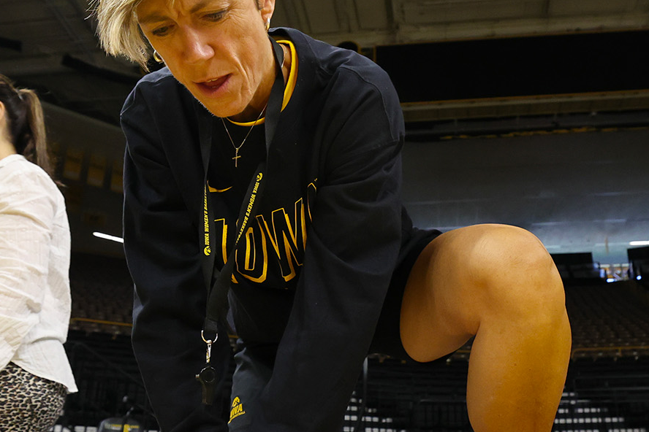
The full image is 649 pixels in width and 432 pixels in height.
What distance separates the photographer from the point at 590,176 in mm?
12172

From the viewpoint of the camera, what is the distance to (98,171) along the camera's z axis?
34.1ft

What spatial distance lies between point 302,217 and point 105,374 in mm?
6077

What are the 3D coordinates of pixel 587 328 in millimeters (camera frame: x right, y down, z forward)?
(4160, 1773, 11656)

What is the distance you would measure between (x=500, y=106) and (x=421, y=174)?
82.4 inches

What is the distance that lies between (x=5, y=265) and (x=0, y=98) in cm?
57

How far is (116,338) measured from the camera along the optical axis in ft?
28.1

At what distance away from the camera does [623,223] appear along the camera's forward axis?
13.9 metres

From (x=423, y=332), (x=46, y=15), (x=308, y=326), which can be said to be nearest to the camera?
(x=308, y=326)

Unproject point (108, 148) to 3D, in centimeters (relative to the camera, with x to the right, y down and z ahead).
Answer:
(-307, -96, 1050)

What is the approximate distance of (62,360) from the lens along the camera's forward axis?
173 cm

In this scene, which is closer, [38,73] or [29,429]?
[29,429]

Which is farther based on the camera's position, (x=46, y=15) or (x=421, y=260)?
(x=46, y=15)

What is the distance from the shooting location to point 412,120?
436 inches

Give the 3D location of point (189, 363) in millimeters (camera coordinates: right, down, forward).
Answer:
(-184, 202, 1006)

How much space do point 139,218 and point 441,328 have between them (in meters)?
0.48

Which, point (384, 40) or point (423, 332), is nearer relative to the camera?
point (423, 332)

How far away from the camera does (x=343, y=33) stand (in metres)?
8.79

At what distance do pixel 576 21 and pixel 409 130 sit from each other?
327 centimetres

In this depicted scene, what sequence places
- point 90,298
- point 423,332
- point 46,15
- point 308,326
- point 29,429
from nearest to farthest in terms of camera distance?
point 308,326
point 423,332
point 29,429
point 46,15
point 90,298

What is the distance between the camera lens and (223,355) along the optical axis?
1.05 metres

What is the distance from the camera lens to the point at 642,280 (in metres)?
14.3

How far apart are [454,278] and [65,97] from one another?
9.72 m
